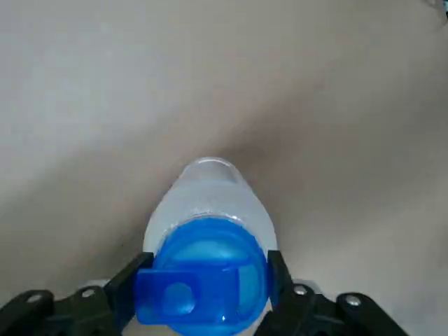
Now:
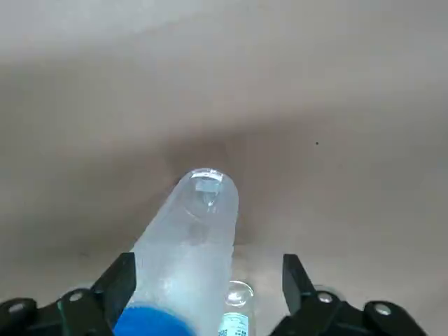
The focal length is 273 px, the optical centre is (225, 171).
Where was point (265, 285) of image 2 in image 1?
hidden
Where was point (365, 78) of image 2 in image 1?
[313, 106]
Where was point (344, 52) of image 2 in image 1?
[291, 94]
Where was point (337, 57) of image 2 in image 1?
[287, 99]
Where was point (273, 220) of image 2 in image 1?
[285, 236]
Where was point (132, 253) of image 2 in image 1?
on the gripper
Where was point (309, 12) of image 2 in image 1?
[255, 75]
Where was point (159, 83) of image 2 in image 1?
[159, 165]
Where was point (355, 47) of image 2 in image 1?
[298, 87]
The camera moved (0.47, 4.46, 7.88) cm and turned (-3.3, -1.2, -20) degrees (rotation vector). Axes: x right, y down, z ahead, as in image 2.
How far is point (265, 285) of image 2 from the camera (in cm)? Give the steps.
In image 1: hidden, so can't triangulate
Estimated depth ≈ 43.3 cm
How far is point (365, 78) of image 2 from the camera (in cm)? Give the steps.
In image 1: (313, 106)
Lens distortion: small
With the camera's turn undone = (313, 106) rotated by (3.3, 1.2, 20) degrees = (340, 125)
Shift in y = 125 - 78 = 47 px
Pixels from centre = 125 - 171 = -46 px
Depth = (focal length × move down - pixels from centre × move ahead) / shift = (273 × 4.46 - (-46) × 7.88) / 47 = (1217.58 - (-362.48)) / 47 = 1580.06 / 47 = 33.6 cm
